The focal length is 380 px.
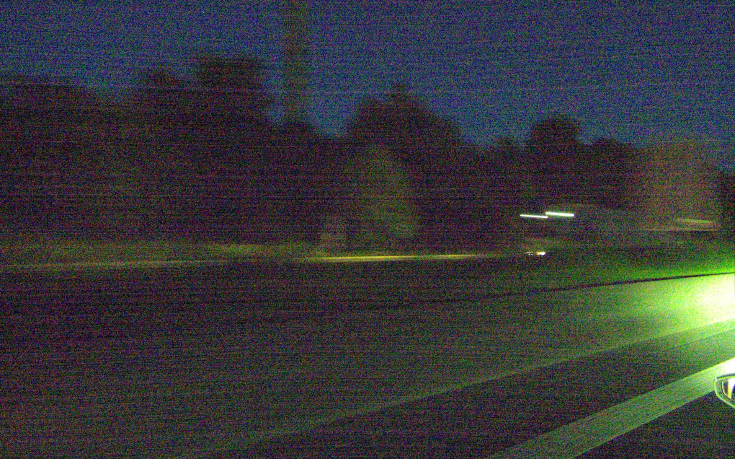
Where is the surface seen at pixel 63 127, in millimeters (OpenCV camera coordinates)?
(-20166, -6644, 24788)

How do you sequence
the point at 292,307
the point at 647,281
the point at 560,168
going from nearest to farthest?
the point at 292,307, the point at 647,281, the point at 560,168

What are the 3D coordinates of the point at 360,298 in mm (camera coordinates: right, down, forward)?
(-94, 615, 3645)

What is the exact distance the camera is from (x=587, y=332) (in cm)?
504

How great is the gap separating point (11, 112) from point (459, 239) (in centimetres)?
3203

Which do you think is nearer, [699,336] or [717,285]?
[699,336]

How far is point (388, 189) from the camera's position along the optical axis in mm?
29229

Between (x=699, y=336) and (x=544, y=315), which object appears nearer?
(x=544, y=315)

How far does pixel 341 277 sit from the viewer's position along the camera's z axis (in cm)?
370

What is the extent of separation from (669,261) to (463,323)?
21.5 ft

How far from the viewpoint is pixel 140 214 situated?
20555 millimetres

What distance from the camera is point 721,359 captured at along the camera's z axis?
4.81m

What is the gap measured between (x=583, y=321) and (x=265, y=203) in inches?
929

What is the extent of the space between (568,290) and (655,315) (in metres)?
2.11

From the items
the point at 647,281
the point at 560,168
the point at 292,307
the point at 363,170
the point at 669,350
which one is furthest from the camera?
the point at 560,168

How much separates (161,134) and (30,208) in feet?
26.3

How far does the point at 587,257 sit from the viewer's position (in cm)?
629

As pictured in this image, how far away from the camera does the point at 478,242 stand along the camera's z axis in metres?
35.1

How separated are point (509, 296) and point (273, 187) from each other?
26.8 m

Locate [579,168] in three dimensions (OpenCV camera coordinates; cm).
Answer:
(2775, -810, 5007)

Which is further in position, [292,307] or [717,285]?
[717,285]

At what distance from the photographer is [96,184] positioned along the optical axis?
21095mm

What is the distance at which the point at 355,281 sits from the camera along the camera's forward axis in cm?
369
